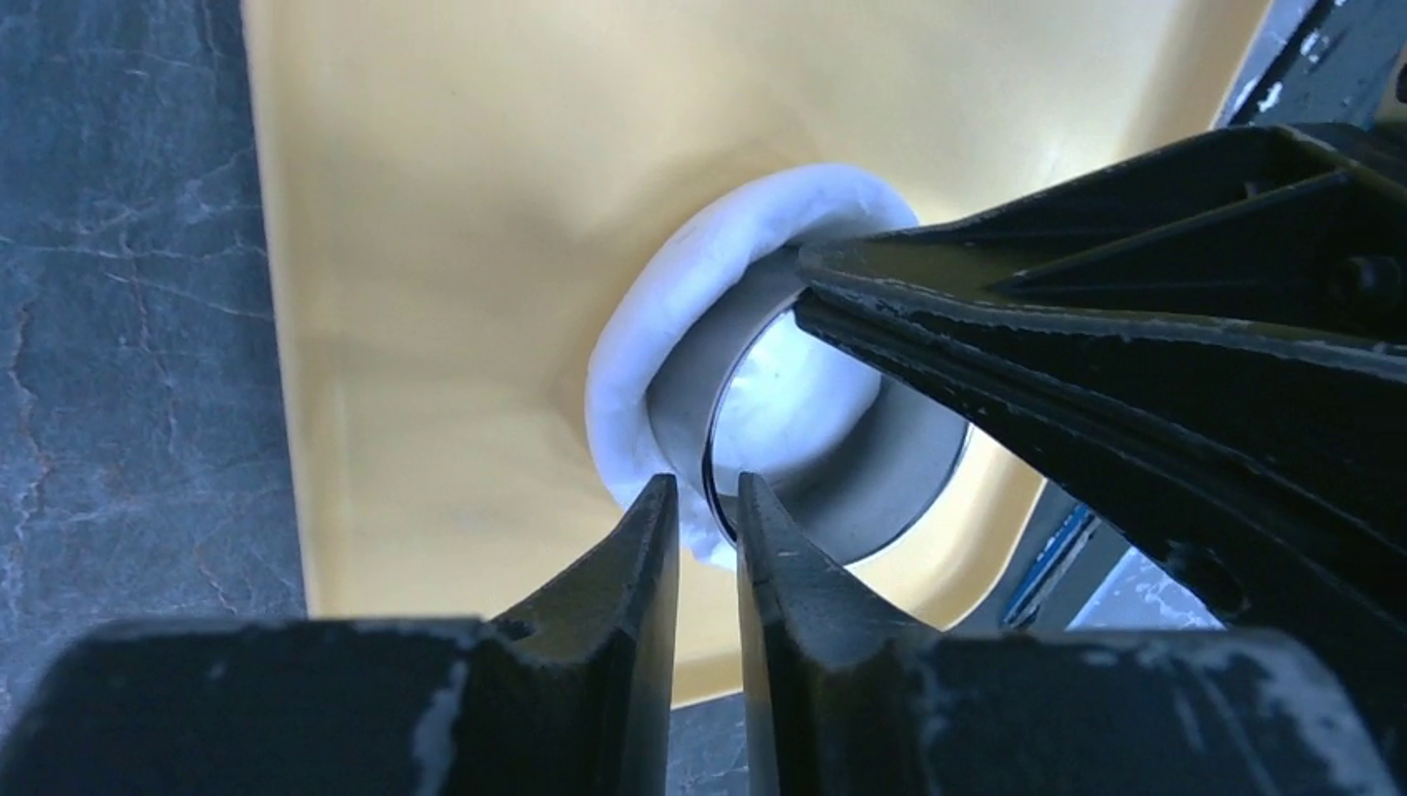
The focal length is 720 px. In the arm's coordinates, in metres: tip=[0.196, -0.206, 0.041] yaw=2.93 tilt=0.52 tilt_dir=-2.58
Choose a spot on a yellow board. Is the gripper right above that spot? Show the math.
Yellow board: pixel (500, 136)
Where the gripper would land: (704, 488)
Error right in the image ≈ -0.028 m
Error up in the image ≈ 0.067 m
Image right, in the arm's axes = (cos(yaw), sin(yaw)) = (cos(2.93), sin(2.93)) = (-0.978, 0.210)
Image up, in the arm's axes = (-sin(yaw), cos(yaw)) = (-0.210, -0.978)
Move = error right · image right + error up · image up = -0.028 · (-0.978, 0.210) + 0.067 · (-0.210, -0.978) = (0.013, -0.071) m
New position = tip + move = (0.196, -0.206) + (0.013, -0.071) = (0.209, -0.277) m
Distance to move = √(0.013² + (-0.071)²) = 0.072 m
Lined up (within 0.02 m)? 0.072 ≥ 0.02, so no
